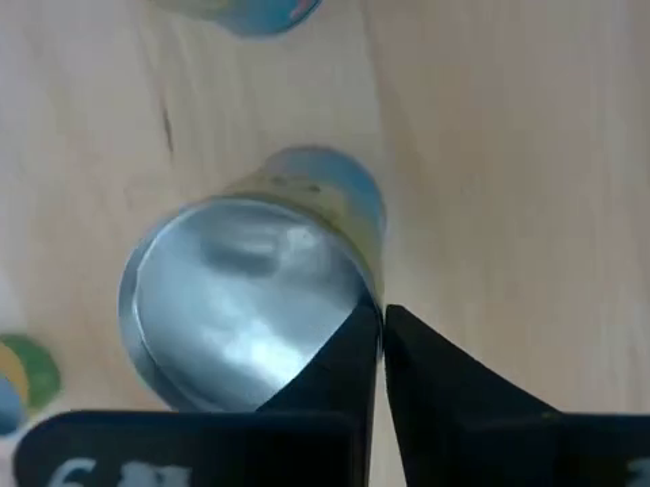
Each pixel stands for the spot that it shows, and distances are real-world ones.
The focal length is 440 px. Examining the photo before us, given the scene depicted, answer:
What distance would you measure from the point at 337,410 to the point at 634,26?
0.596 feet

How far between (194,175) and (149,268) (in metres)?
0.143

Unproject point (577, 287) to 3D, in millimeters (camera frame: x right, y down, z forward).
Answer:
(114, 20, 194)

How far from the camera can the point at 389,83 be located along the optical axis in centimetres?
17.9

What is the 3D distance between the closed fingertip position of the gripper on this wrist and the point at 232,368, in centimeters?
4.6

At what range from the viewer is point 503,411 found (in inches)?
2.25

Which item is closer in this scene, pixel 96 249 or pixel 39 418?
pixel 96 249

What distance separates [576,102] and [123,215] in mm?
245

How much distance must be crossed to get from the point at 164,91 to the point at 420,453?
22.8 centimetres

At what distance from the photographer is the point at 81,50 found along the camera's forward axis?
0.239 m

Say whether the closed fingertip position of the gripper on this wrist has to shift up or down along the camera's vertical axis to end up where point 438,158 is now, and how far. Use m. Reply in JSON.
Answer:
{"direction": "up", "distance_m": 0.056}

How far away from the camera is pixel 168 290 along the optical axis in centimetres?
12.1

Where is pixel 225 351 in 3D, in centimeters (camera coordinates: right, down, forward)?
(-2.9, 3.1, 12.6)

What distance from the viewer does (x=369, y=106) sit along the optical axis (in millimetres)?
184

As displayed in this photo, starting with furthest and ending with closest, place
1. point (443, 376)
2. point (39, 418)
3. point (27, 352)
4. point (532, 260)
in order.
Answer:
point (39, 418), point (27, 352), point (532, 260), point (443, 376)

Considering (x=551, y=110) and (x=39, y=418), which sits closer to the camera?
(x=551, y=110)

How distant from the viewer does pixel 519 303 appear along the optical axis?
0.201 meters

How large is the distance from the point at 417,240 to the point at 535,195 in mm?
53

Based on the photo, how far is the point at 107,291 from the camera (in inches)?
11.35

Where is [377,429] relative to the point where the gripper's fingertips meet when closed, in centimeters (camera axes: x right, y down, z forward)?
(1.6, 8.2, 12.8)

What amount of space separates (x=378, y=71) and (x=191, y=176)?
127 mm

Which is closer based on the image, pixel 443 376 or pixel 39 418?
pixel 443 376

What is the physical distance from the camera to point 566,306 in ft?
0.648

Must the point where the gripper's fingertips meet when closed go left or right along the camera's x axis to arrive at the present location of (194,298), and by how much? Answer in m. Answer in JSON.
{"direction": "left", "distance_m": 0.049}

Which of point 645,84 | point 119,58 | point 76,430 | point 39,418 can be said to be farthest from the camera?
point 39,418

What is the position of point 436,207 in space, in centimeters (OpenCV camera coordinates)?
(4.9, -1.6, 19.2)

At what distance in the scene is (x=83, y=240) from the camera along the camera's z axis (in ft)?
0.914
